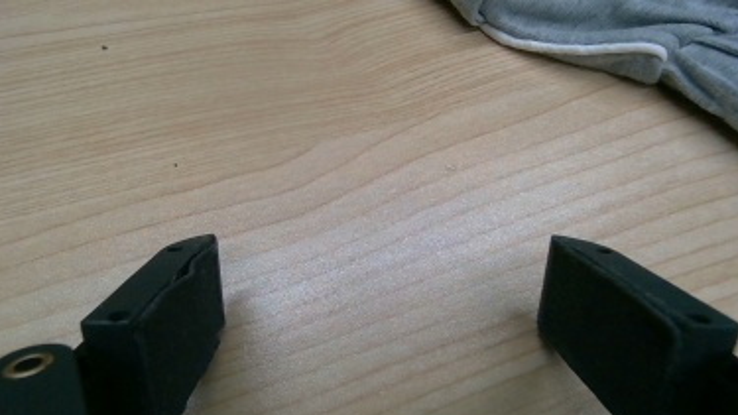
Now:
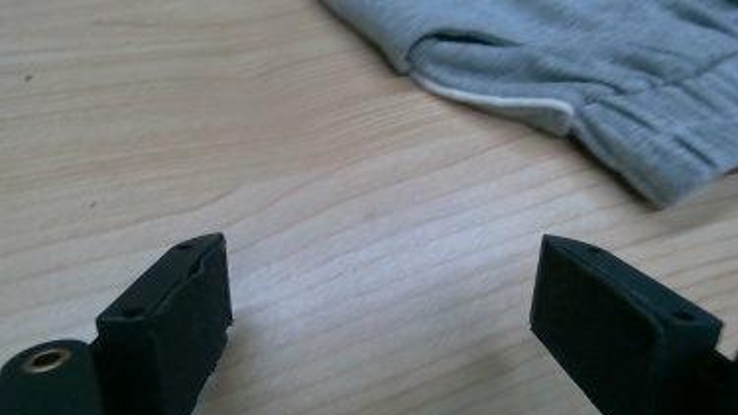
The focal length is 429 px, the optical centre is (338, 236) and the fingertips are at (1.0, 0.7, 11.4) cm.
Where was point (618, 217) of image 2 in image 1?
[720, 165]
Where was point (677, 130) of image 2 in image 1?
out of view
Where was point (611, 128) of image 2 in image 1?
[712, 70]
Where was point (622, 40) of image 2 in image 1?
out of view
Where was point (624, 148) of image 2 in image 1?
[728, 90]
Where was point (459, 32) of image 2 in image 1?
out of view
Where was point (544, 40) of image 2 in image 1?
out of view
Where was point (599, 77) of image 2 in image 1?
[694, 17]
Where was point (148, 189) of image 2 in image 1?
[227, 148]
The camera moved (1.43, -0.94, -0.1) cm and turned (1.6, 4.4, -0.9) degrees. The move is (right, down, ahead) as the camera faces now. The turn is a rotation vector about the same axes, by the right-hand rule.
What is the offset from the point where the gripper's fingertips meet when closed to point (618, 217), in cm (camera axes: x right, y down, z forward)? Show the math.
Same point in image 1: (720, 165)
Lens distortion: small
Corrected for the turn = (720, 165) rotated by (-1.6, -4.4, 0.9) degrees = (664, 187)
Parallax in x = 664 − 618 = 46 px
Pixels from centre = 664 − 338 = 326 px
Depth = (focal length × move right − pixels from centre × move ahead) ÷ parallax = (429 × 1.43 − 326 × (-0.1)) ÷ 46 = (613.47 − (-32.6)) ÷ 46 = 646.07 ÷ 46 = 14.0 cm
Right of the camera = (x − centre x) × depth ÷ focal length = (618 − 338) × 14.0 ÷ 429 = 9.1 cm
Down from the camera = (y − centre y) × depth ÷ focal length = (217 − 236) × 14.0 ÷ 429 = -0.6 cm
Offset = (right, down, depth) − fingertips = (9.1, -0.6, 14.0) − (1.0, 0.7, 11.4) = (8.1, -1.3, 2.6) cm
Between the fingers? no
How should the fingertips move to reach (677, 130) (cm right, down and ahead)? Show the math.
Same point in image 1: out of view, so can't triangulate
Depth by eye ≈ 14.0 cm
Right of the camera = (x − centre x) × depth ÷ focal length = (677 − 338) × 14.0 ÷ 429 = 11.1 cm
Down from the camera = (y − centre y) × depth ÷ focal length = (130 − 236) × 14.0 ÷ 429 = -3.5 cm
Offset = (right, down, depth) − fingertips = (11.1, -3.5, 14.0) − (1.0, 0.7, 11.4) = (10.1, -4.2, 2.6) cm
Between the fingers? no
